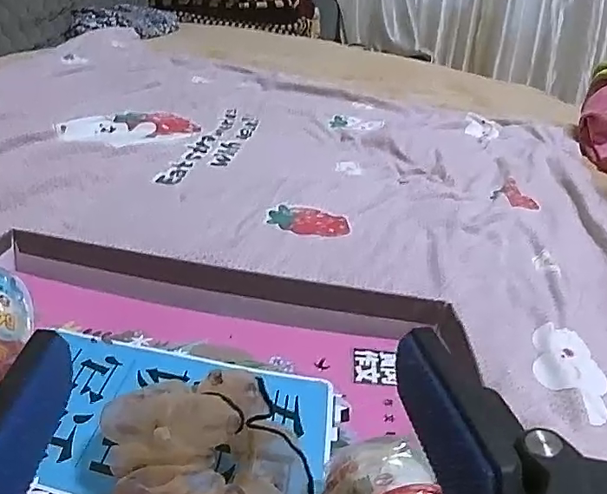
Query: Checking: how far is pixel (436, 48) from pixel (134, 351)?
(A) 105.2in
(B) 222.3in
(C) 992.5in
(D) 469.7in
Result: (A)
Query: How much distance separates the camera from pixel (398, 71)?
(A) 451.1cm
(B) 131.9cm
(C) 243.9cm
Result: (B)
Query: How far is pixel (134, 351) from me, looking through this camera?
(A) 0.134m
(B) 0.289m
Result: (B)
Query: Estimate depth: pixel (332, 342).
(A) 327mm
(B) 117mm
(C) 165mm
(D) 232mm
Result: (A)
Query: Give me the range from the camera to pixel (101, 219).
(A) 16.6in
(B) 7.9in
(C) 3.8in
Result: (A)
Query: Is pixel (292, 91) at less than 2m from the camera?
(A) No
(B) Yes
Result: (B)
